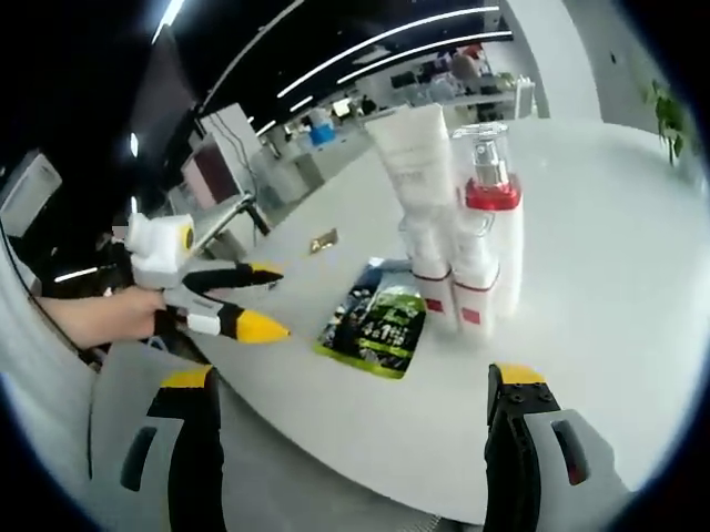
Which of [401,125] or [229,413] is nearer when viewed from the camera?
[401,125]

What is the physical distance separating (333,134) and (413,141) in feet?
10.687

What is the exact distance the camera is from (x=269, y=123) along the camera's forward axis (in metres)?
4.092

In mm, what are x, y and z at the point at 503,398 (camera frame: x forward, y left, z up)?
(67, -59, -51)

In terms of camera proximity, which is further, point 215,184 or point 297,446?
point 215,184

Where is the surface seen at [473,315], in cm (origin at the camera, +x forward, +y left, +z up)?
(15.1, -8.7, -3.5)

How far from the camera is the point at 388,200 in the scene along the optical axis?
50.3cm

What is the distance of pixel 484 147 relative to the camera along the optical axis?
110 mm

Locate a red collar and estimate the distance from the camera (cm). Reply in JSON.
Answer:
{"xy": [494, 196], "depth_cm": 12.0}

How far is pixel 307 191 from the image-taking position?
3.641 meters

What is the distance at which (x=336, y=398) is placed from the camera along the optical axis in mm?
202

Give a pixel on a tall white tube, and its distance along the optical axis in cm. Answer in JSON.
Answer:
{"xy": [413, 155], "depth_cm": 14.1}

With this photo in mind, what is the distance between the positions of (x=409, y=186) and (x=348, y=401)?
0.193 metres

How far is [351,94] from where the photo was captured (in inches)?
145.72

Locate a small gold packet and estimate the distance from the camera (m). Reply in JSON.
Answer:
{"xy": [324, 241], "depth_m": 0.481}

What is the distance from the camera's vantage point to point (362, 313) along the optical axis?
0.903ft

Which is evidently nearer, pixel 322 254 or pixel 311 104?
pixel 322 254

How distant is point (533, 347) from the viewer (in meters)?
0.149

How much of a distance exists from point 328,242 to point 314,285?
0.123 m

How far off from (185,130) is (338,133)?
2.861 metres
